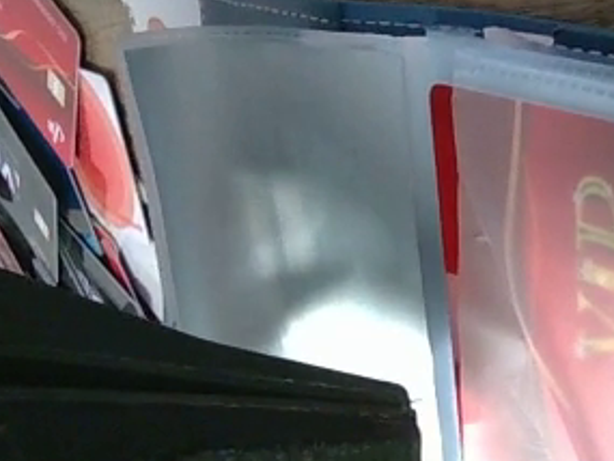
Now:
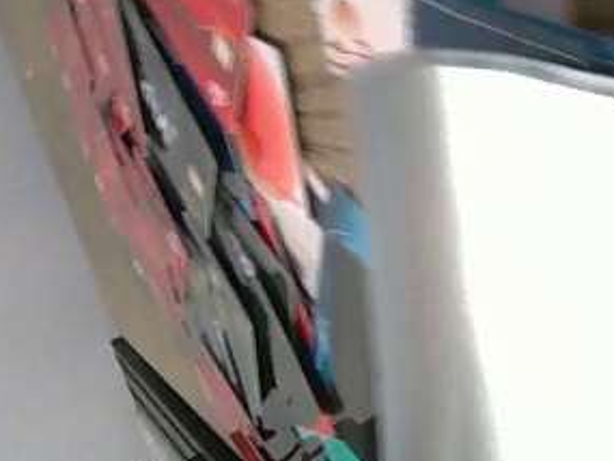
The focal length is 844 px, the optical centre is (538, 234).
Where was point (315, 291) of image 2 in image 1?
[160, 312]
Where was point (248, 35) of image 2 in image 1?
[79, 68]
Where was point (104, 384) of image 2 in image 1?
out of view
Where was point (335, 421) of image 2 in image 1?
hidden
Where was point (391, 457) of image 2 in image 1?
hidden
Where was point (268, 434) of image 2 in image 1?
out of view
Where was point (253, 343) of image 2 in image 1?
hidden
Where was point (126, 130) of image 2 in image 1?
out of view
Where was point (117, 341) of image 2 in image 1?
out of view
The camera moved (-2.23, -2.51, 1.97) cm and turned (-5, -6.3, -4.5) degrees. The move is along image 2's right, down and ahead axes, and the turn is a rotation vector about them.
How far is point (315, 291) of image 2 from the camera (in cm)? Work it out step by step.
In image 1: (160, 312)
Lens distortion: small
With the camera's turn undone = (160, 312) rotated by (5, 6.3, 4.5) degrees = (266, 211)
Shift in y = 211 − 291 = -80 px
Pixels from centre = 211 − 234 = -23 px
Depth = (focal length × move down − pixels from centre × move ahead) / shift = (844 × (-2.51) − (-23) × 1.97) / (-80) = (-2118.44 − (-45.31)) / (-80) = -2073.13 / (-80) = 25.9 cm
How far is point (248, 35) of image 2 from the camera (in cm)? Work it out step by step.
In image 1: (79, 68)
Lens distortion: small
With the camera's turn undone = (79, 68) rotated by (5, 6.3, 4.5) degrees = (201, -31)
Shift in y = -31 − 35 = -66 px
Pixels from centre = -31 − 234 = -265 px
Depth = (focal length × move down − pixels from centre × move ahead) / shift = (844 × (-2.51) − (-265) × 1.97) / (-66) = (-2118.44 − (-522.05)) / (-66) = -1596.39 / (-66) = 24.2 cm
